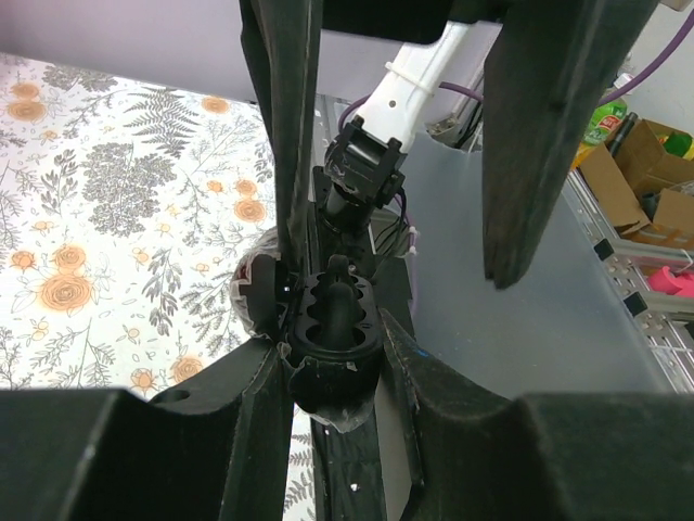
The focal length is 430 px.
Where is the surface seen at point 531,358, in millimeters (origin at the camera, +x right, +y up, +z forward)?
(243, -119, 533)

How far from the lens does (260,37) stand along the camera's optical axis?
121mm

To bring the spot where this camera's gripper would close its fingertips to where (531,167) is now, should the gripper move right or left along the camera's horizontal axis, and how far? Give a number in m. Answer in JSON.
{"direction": "right", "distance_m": 0.042}

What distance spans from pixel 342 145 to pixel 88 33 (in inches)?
17.46

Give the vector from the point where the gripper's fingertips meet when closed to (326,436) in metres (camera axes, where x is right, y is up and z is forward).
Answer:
(-0.009, -0.143, 0.248)

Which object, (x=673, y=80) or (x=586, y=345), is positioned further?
(x=673, y=80)

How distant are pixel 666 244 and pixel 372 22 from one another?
6.996 feet

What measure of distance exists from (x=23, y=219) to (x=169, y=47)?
34.9 centimetres

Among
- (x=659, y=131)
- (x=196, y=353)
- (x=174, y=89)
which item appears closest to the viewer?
(x=196, y=353)

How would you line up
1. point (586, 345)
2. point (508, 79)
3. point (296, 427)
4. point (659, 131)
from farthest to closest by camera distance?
point (659, 131) > point (586, 345) > point (508, 79) > point (296, 427)

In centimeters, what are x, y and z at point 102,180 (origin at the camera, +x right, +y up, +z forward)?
(-27.6, 9.8, 49.4)

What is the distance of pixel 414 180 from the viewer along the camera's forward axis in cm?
68.1

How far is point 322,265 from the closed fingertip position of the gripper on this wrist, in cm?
36.2

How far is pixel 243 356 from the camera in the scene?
0.098m

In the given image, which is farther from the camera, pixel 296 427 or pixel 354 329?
pixel 354 329

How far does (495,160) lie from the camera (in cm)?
10.9

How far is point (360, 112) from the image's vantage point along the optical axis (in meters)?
0.440

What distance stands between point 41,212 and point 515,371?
56.4 cm

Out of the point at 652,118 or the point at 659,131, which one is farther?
the point at 652,118

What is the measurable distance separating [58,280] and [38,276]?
0.017 meters

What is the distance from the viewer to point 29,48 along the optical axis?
610mm

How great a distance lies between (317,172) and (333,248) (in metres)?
0.137

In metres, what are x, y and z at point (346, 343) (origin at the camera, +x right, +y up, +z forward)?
(0.002, -0.020, 0.105)

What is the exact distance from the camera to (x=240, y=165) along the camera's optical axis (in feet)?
1.897

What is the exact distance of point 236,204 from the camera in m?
0.534

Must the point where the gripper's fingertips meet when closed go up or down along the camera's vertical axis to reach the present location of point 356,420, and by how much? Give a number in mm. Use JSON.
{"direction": "down", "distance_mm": 21}

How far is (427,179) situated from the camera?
2.269ft
